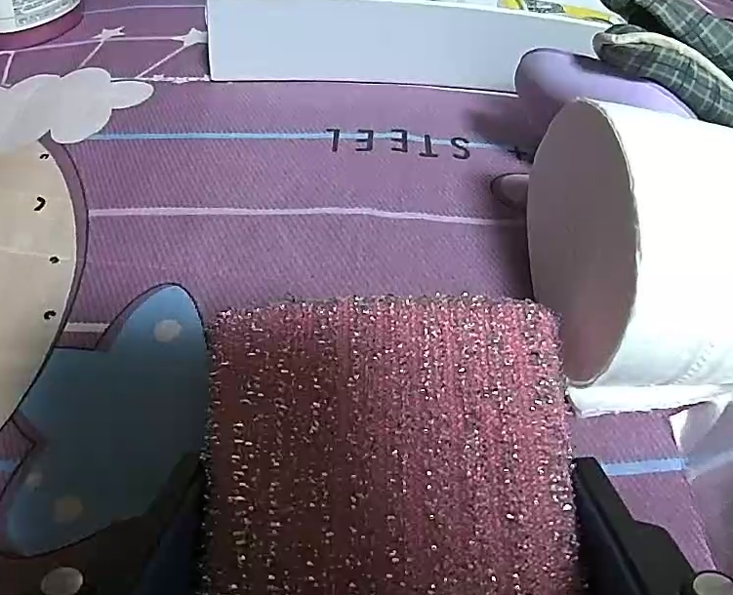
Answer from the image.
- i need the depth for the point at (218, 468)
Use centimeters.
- Estimated at 11 cm.
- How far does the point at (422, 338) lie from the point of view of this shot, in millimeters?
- The point at (422, 338) sits about 122 mm away.
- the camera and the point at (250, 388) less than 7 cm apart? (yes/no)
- No.
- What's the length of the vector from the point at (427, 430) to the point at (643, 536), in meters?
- The distance is about 0.04 m.
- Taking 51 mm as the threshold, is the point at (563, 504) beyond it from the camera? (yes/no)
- Yes.
